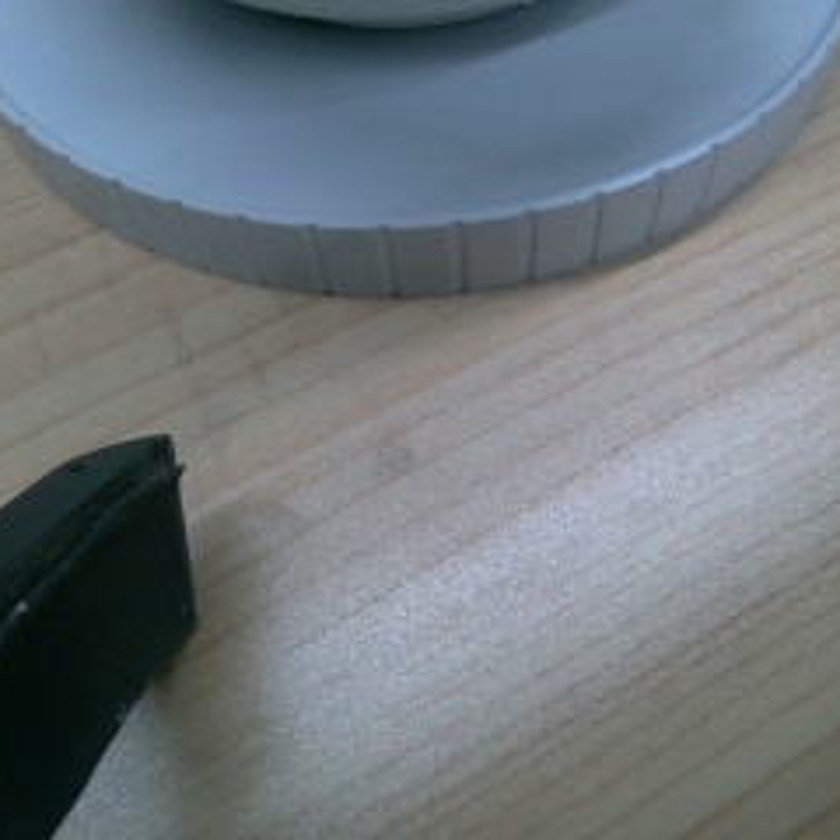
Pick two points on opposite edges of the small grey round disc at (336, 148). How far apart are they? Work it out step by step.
True size ≈ 13.0 cm
Edges: (19, 148), (782, 148)
Apparent size = 782 - 19 = 763 px
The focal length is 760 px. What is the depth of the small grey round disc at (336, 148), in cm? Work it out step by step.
Distance from the camera = focal length · true size / apparent size = 760 · 13.0 / 763 = 12.9 cm
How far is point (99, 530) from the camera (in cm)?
7.0
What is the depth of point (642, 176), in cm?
11.7
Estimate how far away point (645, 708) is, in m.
0.100
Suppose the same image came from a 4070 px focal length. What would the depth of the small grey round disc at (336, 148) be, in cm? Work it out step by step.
Distance from the camera = focal length · true size / apparent size = 4070 · 13.0 / 763 = 69.3 cm
